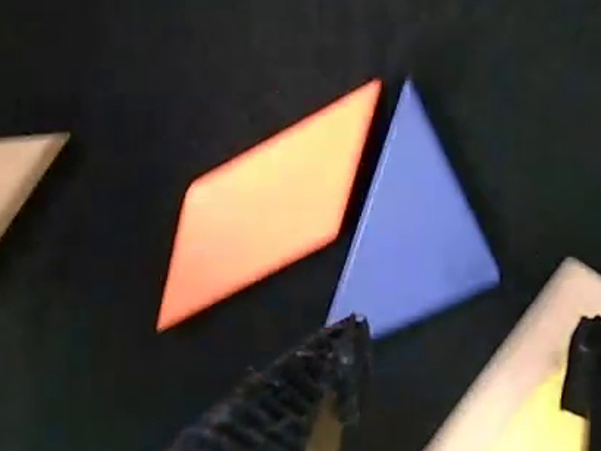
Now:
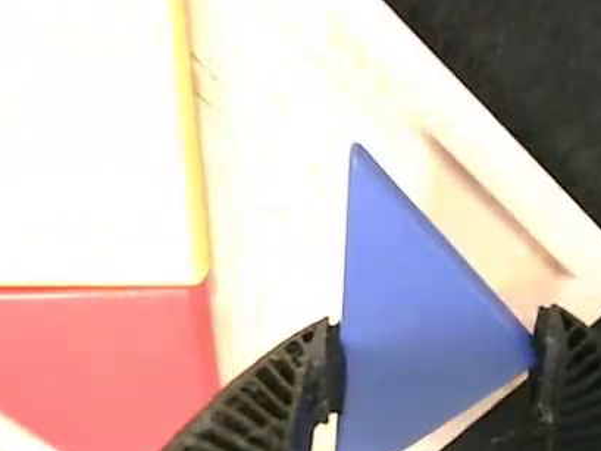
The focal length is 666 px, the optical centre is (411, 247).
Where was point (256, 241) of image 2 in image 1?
out of view
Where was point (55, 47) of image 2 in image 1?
[527, 439]
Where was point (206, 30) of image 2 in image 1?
out of view
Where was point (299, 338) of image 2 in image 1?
on the gripper
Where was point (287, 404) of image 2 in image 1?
on the gripper
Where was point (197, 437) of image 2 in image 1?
on the gripper
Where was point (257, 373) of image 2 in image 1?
on the gripper
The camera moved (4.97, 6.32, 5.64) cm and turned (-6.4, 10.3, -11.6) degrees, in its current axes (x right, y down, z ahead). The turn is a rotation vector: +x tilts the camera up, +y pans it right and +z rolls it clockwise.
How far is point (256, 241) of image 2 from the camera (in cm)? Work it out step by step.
Same point in image 1: out of view, so can't triangulate
Estimated depth ≈ 13.3 cm
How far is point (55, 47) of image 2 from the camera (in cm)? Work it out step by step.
Same point in image 1: (527, 439)
Lens distortion: small
With the camera's turn undone = (527, 439) rotated by (6.4, -10.3, 11.6) degrees = (373, 366)
Parallax in y = 366 − 47 = 319 px
Pixels from centre = 366 − 247 = 119 px
Depth = (focal length × move down − pixels from centre × move ahead) / parallax = (666 × 6.32 − 119 × 5.64) / 319 = (4209.12 − 671.16) / 319 = 3537.96 / 319 = 11.1 cm
